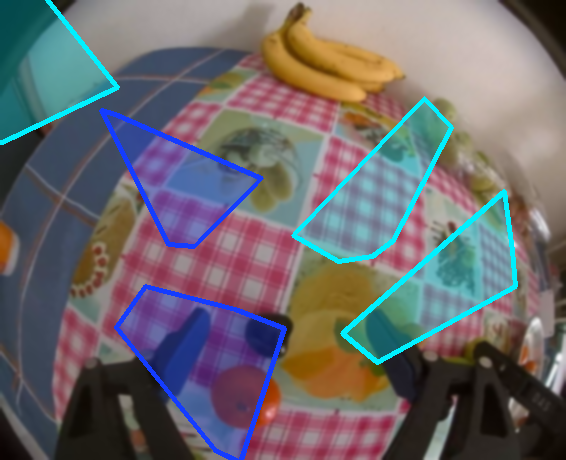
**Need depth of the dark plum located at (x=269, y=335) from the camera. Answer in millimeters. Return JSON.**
{"answer_mm": 115}

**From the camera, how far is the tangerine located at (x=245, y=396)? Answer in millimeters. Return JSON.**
{"answer_mm": 91}

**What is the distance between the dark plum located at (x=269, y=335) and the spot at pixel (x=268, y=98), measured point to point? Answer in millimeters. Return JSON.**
{"answer_mm": 250}

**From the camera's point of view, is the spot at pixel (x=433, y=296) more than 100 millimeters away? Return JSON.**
{"answer": true}

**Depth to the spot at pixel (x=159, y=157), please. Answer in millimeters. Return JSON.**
{"answer_mm": 163}

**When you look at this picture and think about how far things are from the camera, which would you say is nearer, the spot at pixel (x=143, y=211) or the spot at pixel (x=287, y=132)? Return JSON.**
{"answer": "spot at pixel (x=143, y=211)"}

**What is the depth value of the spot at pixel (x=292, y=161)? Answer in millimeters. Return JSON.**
{"answer_mm": 185}

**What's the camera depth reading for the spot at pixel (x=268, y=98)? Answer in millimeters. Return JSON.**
{"answer_mm": 215}

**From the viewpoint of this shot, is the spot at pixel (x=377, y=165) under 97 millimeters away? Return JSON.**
{"answer": false}

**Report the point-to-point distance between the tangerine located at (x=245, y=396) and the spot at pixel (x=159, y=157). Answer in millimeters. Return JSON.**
{"answer_mm": 200}

